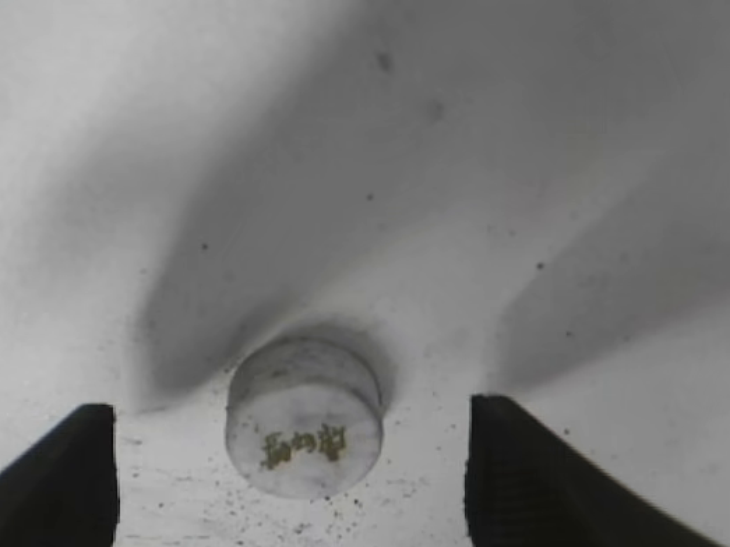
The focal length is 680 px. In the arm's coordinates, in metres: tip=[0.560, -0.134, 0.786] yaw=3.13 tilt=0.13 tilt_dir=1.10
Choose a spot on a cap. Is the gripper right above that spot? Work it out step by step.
Cap: at (303, 417)
Going straight down, the gripper lands at: (295, 451)
Gap right in the image ≈ 0.001 m
Gap up in the image ≈ 0.007 m
Image right, in the arm's axes = (cos(yaw), sin(yaw)) = (cos(3.13), sin(3.13)) = (-1.000, 0.012)
Image up, in the arm's axes = (-sin(yaw), cos(yaw)) = (-0.012, -1.000)
Move = gap right × image right + gap up × image up = 0.001 × (-1.000, 0.012) + 0.007 × (-0.012, -1.000) = (-0.001, -0.007) m
Goal = tip + move = (0.560, -0.134) + (-0.001, -0.007) = (0.559, -0.141) m
Length of the move = √((-0.001)² + (-0.007)²) = 0.007 m
Lined up (within 0.02 m)? 0.007 < 0.02, so yes
